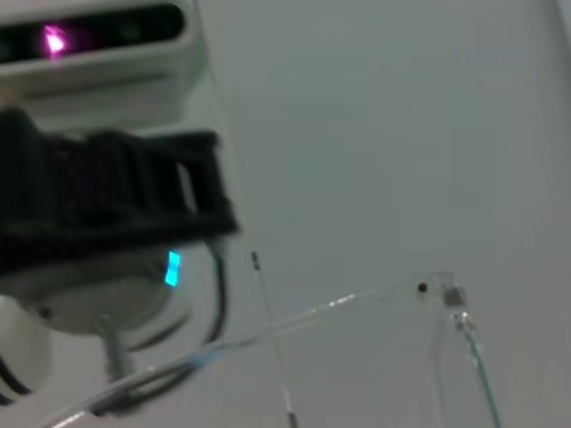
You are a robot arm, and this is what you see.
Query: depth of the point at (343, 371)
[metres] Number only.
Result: 0.728
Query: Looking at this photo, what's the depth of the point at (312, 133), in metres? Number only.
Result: 0.759
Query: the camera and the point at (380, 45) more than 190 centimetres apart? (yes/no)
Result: No.
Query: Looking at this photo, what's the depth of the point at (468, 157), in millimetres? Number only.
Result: 776
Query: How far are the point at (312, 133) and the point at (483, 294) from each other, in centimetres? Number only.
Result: 23.3
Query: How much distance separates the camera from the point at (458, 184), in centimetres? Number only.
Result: 77.5
